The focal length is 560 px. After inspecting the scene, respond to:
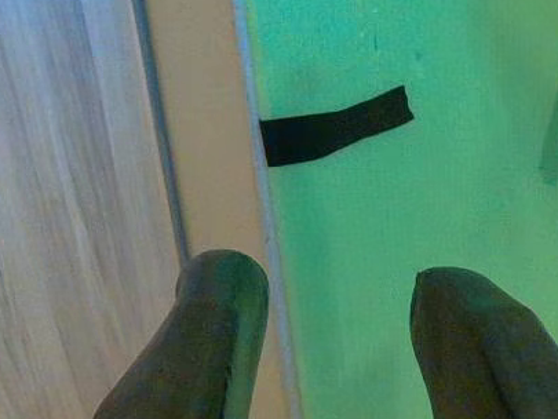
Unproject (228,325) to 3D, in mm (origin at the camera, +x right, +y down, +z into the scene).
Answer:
(-7, 15, 72)

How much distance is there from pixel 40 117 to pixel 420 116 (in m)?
0.203

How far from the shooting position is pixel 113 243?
12.86 inches

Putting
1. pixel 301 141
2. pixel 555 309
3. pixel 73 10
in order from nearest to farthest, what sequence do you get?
1. pixel 301 141
2. pixel 555 309
3. pixel 73 10

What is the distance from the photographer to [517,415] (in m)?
0.060

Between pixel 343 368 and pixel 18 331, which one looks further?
pixel 18 331

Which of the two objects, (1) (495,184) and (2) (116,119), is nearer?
(1) (495,184)

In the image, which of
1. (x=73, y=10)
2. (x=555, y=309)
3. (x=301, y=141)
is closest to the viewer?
(x=301, y=141)

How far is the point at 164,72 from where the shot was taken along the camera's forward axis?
0.317 m

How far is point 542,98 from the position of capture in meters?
0.206

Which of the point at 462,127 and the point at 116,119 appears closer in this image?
the point at 462,127

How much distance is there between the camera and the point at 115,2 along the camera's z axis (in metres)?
0.297

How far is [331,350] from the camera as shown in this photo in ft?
0.690

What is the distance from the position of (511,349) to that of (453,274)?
0.022 metres

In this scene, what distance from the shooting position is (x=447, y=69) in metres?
0.192

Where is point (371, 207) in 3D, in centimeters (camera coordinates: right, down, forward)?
(3.3, -0.1, 19.7)

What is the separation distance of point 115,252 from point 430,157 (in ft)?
0.671

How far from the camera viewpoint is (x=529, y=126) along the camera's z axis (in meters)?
0.208

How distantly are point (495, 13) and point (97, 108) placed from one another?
0.684ft

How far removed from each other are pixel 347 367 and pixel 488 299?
0.476 feet

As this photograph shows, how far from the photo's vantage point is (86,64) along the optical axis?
0.980 ft

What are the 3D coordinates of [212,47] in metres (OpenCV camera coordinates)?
(-0.025, -0.060, 0.209)

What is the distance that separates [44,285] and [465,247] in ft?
0.763
